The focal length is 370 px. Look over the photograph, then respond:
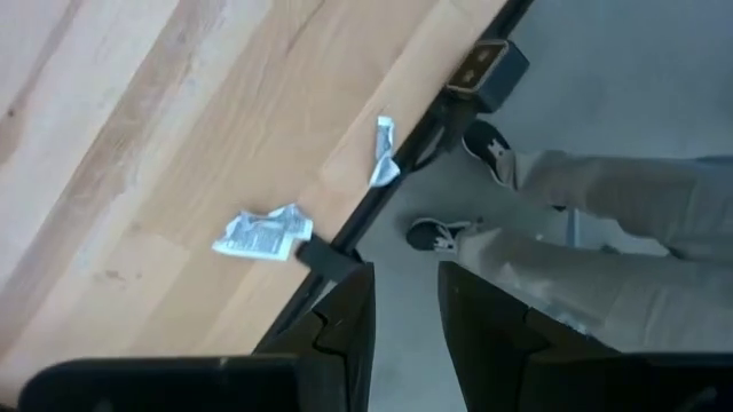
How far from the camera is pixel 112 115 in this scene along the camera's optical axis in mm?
252

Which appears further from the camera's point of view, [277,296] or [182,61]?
[277,296]

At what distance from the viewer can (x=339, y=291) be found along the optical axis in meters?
0.08

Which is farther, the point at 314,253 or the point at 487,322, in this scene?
the point at 314,253

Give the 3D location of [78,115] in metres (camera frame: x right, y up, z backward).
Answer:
(-0.195, 0.064, -0.246)

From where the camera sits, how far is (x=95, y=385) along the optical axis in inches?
1.40

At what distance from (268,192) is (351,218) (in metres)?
0.07

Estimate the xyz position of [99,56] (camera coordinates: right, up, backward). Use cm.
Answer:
(-17.7, 10.0, -24.0)

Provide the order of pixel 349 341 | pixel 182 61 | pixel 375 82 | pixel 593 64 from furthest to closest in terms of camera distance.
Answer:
pixel 593 64 > pixel 375 82 > pixel 182 61 > pixel 349 341

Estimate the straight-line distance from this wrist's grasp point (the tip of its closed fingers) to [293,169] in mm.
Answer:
209

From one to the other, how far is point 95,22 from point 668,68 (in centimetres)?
136.7

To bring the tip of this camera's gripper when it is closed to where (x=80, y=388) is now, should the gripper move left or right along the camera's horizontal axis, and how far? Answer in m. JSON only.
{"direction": "left", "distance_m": 0.038}

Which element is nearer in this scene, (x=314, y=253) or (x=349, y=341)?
(x=349, y=341)

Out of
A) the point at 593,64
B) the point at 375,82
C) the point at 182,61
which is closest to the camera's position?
the point at 182,61

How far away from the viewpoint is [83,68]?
23.9 cm

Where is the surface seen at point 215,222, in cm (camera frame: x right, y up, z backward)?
(-12.2, -1.0, -29.4)

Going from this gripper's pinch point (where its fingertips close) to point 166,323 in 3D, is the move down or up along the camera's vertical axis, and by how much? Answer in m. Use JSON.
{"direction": "down", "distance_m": 0.076}

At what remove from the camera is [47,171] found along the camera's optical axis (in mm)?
251

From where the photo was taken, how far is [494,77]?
10.38 inches

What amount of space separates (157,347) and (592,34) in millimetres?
1170

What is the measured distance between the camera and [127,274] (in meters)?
0.29

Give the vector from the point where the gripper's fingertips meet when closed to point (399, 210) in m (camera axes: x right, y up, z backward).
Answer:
(0.064, 0.018, -0.813)

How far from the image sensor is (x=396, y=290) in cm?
99.2

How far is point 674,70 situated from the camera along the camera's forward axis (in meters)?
1.07

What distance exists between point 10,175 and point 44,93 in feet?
0.20

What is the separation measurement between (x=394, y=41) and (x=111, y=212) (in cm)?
24.9

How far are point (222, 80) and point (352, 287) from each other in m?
0.23
